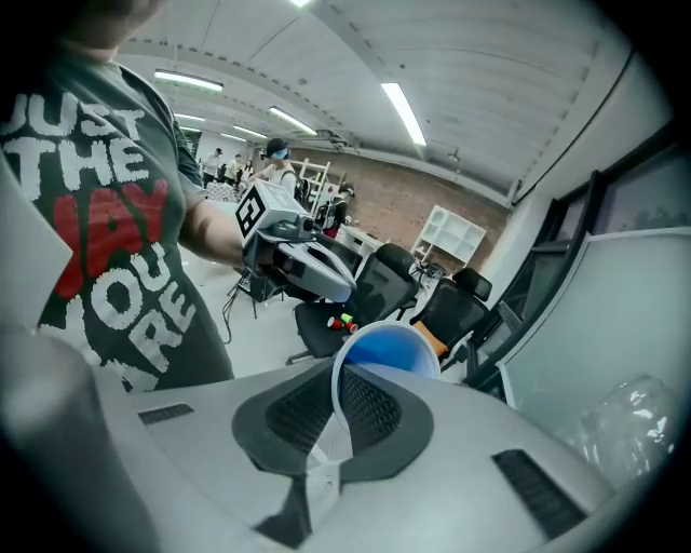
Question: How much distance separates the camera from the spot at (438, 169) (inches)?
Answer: Close to 92.8 in.

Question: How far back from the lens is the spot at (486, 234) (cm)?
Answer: About 227.3 cm.

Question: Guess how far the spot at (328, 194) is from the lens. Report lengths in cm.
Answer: Roughly 351.4 cm.

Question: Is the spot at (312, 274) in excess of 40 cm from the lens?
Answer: No

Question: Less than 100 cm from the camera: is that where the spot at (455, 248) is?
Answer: No

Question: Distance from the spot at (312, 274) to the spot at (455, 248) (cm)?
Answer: That's roughly 309.9 cm.

